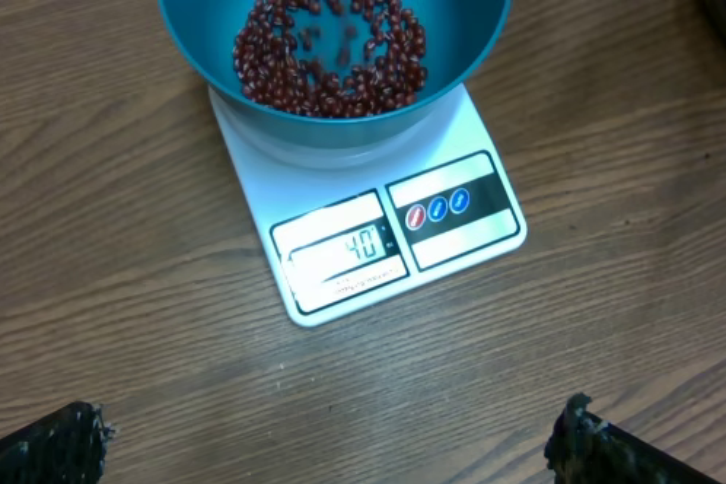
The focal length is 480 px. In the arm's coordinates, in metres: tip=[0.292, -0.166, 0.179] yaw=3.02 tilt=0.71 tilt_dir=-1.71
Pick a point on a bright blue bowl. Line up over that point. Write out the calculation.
Bright blue bowl: at (464, 22)
Spot straight below the gripper: (325, 402)
Gap right in the image ≈ 0.071 m
Gap up in the image ≈ 0.199 m
Image right, in the arm's axes = (cos(yaw), sin(yaw)) = (cos(3.02), sin(3.02)) = (-0.993, 0.121)
Image up, in the arm's axes = (-sin(yaw), cos(yaw)) = (-0.121, -0.993)
Move = gap right × image right + gap up × image up = 0.071 × (-0.993, 0.121) + 0.199 × (-0.121, -0.993) = (-0.095, -0.189) m
Goal = tip + move = (0.292, -0.166) + (-0.095, -0.189) = (0.197, -0.355) m
Distance to move = √((-0.095)² + (-0.189)²) = 0.212 m
Lined up to begin with (within 0.02 m)? 0.212 ≥ 0.02, so no
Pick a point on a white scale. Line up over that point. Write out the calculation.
White scale: at (382, 216)
Spot straight below the gripper: (325, 402)
Gap right in the image ≈ 0.032 m
Gap up in the image ≈ 0.106 m
Image right, in the arm's axes = (cos(yaw), sin(yaw)) = (cos(3.02), sin(3.02)) = (-0.993, 0.121)
Image up, in the arm's axes = (-sin(yaw), cos(yaw)) = (-0.121, -0.993)
Move = gap right × image right + gap up × image up = 0.032 × (-0.993, 0.121) + 0.106 × (-0.121, -0.993) = (-0.045, -0.101) m
Goal = tip + move = (0.292, -0.166) + (-0.045, -0.101) = (0.247, -0.267) m
Distance to move = √((-0.045)² + (-0.101)²) = 0.111 m
Lined up to begin with (within 0.02 m)? 0.111 ≥ 0.02, so no
